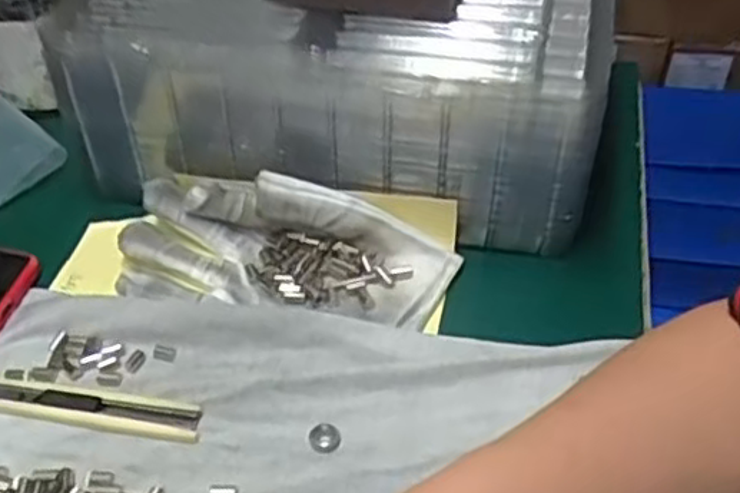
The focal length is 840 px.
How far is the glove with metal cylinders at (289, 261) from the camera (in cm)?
43.4
